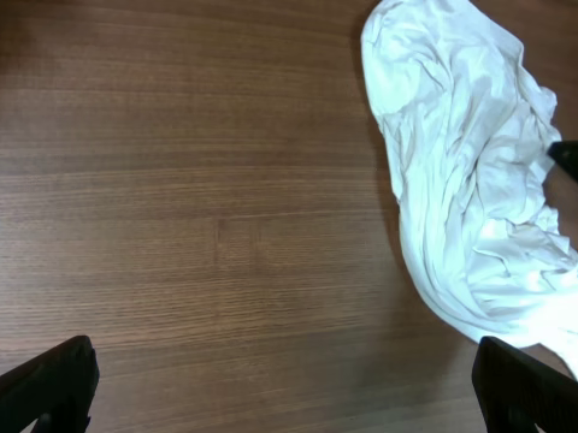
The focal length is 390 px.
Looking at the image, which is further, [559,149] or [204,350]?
[559,149]

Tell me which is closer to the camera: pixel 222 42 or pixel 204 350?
pixel 204 350

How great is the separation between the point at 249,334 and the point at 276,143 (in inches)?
6.76

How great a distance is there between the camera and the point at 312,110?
37.5 centimetres

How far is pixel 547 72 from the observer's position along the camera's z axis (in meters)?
0.478

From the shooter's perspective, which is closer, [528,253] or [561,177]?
[528,253]

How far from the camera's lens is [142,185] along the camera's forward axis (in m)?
0.320

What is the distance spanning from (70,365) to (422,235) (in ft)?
1.140

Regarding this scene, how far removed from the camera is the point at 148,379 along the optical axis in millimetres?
306

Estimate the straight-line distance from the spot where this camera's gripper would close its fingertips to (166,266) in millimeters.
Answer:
245

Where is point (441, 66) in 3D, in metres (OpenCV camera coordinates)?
(0.158, -0.156, 0.404)

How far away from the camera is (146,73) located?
0.331m

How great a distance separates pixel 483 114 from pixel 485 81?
0.037 meters

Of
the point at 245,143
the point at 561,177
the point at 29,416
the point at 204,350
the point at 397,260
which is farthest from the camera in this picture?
the point at 561,177

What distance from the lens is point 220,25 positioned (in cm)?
35.6

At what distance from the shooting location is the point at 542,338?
42.5cm

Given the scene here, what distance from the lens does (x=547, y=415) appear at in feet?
0.229

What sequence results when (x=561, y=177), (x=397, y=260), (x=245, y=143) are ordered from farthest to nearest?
1. (x=561, y=177)
2. (x=397, y=260)
3. (x=245, y=143)

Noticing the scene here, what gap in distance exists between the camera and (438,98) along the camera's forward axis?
401 millimetres

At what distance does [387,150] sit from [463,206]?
97 mm

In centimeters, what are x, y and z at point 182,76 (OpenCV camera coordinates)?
(-9.3, -12.2, 34.0)

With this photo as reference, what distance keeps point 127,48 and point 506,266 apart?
424mm

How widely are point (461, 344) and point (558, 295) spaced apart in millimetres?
134

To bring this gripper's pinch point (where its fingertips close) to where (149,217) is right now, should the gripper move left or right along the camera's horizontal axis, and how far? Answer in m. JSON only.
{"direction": "left", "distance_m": 0.113}

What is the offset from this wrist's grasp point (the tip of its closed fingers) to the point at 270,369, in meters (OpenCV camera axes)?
(-0.015, 0.098, 0.240)

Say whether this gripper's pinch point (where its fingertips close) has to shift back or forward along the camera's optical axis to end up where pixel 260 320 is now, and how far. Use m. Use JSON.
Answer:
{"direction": "forward", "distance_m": 0.243}

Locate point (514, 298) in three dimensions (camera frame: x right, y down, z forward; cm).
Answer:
(24.4, 8.9, 42.0)
